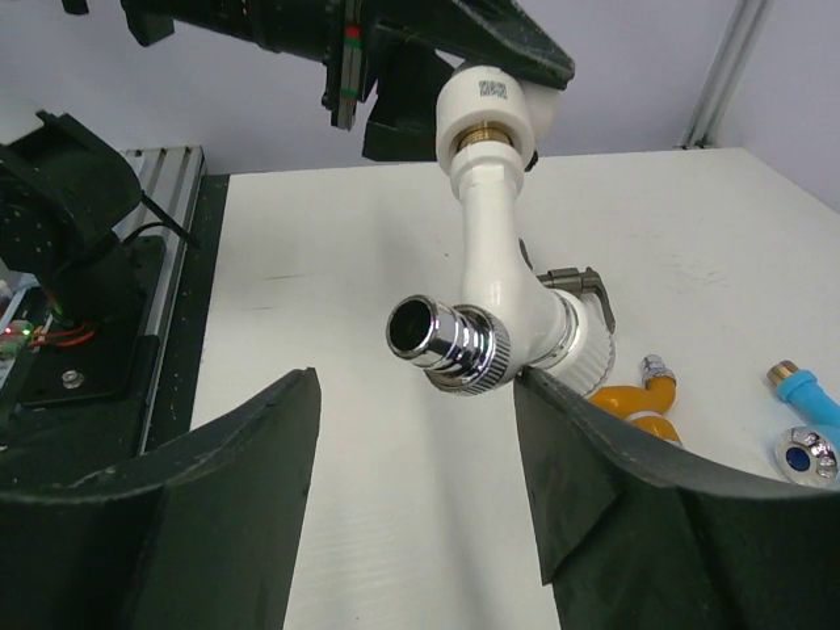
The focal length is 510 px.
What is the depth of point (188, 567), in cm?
6.7
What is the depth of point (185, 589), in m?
0.068
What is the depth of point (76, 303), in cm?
38.2
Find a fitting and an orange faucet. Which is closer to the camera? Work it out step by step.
Fitting: at (460, 344), depth ≈ 12.7 cm
Orange faucet: at (637, 406), depth ≈ 34.6 cm
Comparison: 12.7 < 34.6
Closer: fitting
